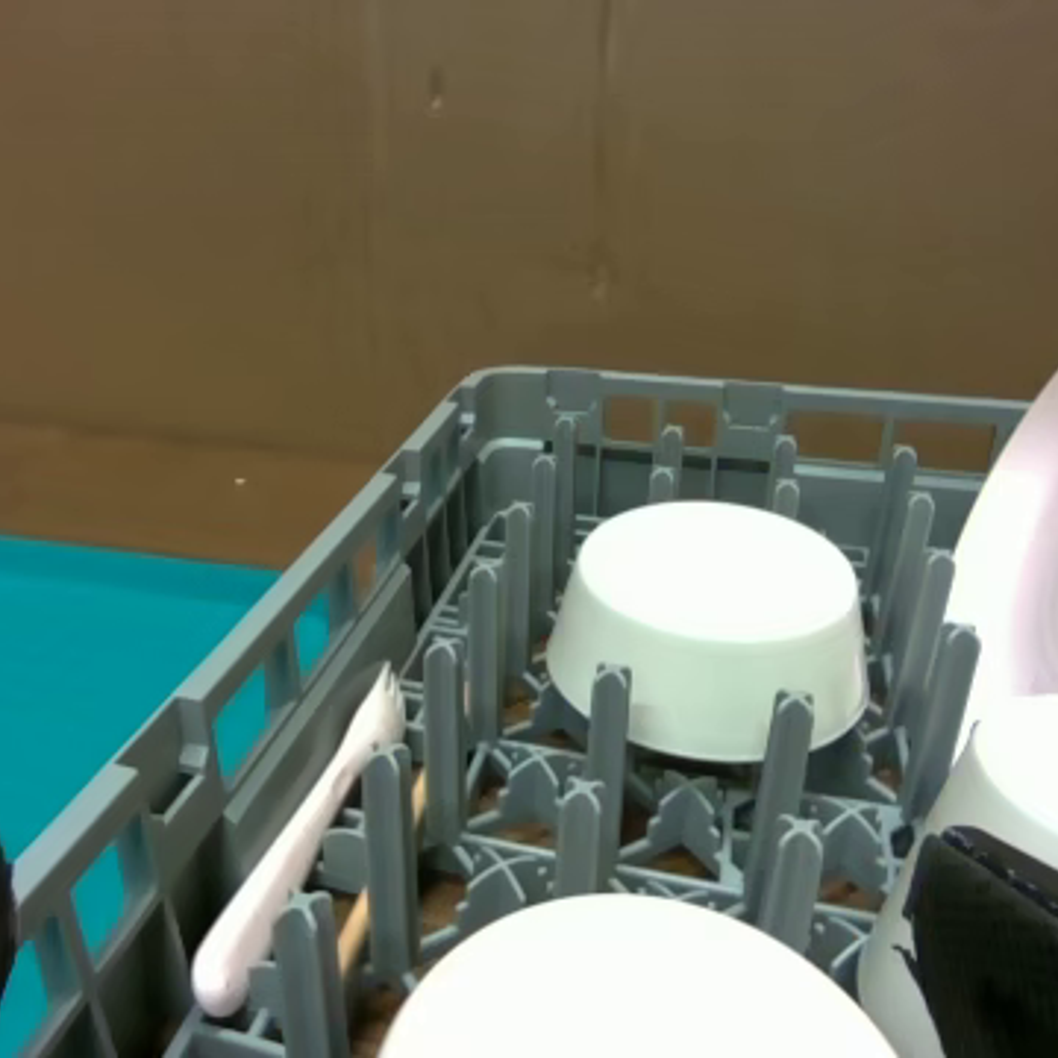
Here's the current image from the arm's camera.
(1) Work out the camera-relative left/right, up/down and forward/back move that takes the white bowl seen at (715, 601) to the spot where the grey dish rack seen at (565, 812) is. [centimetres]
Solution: Left: 5.9 centimetres, down: 4.5 centimetres, back: 8.5 centimetres
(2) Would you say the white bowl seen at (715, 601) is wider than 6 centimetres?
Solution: Yes
